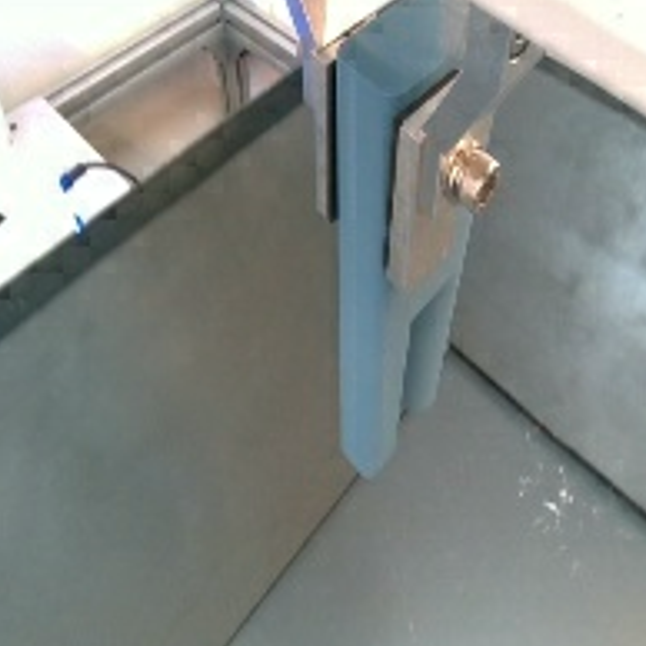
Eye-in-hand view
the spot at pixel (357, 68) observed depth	11.9 cm.
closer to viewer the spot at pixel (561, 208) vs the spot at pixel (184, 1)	The spot at pixel (561, 208).
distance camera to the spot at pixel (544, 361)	43.8 cm.
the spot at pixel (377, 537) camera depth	40.4 cm.
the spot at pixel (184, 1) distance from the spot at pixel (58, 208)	45.3 cm.
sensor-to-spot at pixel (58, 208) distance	49.3 cm.
